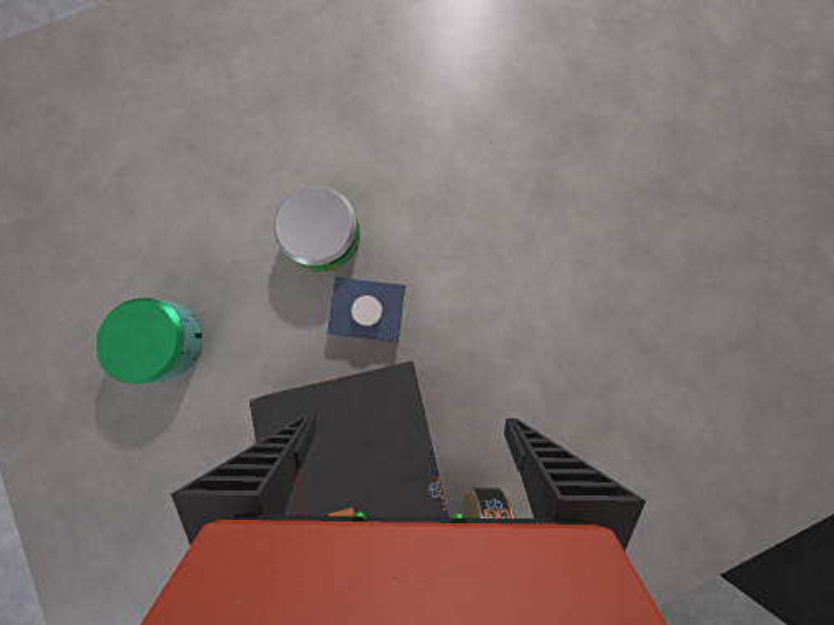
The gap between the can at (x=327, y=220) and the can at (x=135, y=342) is 0.119 m.
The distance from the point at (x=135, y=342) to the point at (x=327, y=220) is 0.219 m.
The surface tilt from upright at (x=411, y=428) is 90 degrees.
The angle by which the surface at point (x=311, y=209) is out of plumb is 90 degrees.
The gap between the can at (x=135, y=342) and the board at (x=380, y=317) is 0.135 m.
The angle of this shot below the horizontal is 83 degrees.
